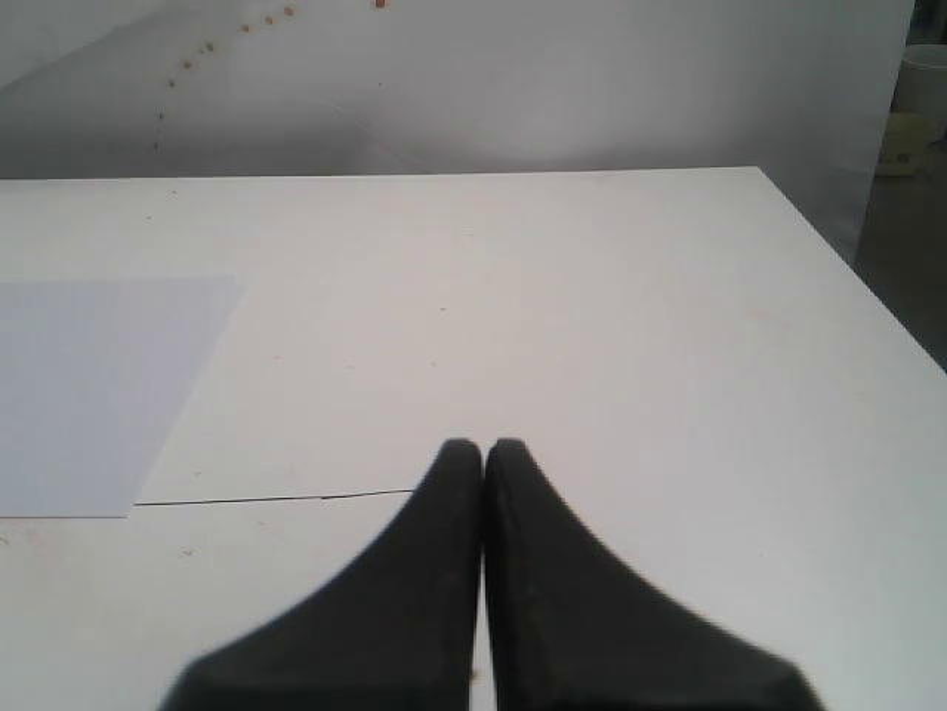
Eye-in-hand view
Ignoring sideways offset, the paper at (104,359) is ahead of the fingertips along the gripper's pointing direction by 30.7cm.
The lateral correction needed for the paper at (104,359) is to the left.
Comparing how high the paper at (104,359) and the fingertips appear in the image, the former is higher.
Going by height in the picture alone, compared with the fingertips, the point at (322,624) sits lower.
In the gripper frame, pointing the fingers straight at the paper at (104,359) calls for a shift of 21.9cm to the left and 10.1cm down.
